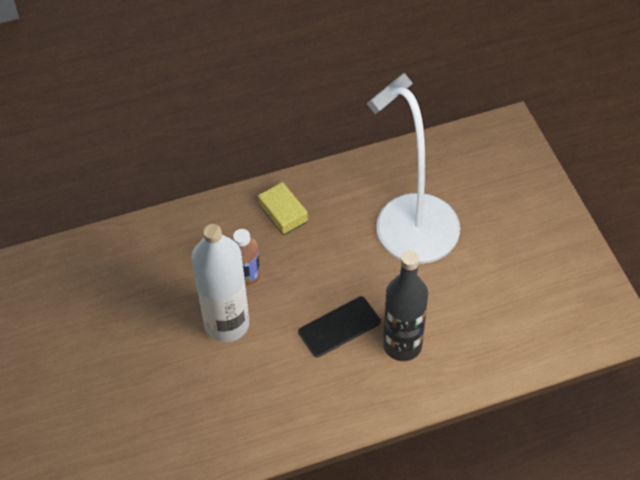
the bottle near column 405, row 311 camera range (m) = 2.12
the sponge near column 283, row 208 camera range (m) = 2.43
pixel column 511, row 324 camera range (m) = 2.31
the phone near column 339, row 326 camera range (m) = 2.31
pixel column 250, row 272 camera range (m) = 2.33
